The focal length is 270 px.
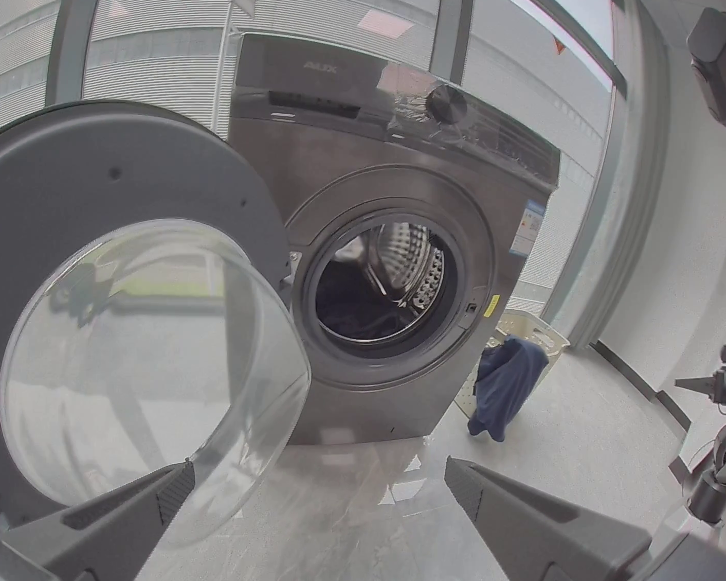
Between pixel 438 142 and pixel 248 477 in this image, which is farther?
pixel 438 142

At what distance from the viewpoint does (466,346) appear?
1.980 ft

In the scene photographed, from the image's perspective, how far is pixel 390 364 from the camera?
56.7cm

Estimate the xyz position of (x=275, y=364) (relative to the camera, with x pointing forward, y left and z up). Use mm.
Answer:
(282, 98, -83)

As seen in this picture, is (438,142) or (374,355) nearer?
(438,142)

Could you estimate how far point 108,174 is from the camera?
0.106 metres

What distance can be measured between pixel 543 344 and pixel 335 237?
39.84 inches

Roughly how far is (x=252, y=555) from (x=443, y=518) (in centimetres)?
47.3

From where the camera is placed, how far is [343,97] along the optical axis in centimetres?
31.5

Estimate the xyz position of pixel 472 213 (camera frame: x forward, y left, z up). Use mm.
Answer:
(462, -194, 137)

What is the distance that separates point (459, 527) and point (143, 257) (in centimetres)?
82.5

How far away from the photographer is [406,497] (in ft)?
1.856

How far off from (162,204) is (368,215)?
0.988ft

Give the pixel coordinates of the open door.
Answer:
[78, 193]

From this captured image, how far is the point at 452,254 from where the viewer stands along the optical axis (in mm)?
492

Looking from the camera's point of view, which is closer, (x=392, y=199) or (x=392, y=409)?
(x=392, y=199)

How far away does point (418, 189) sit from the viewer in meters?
0.419

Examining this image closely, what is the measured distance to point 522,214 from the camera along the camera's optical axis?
1.596 feet
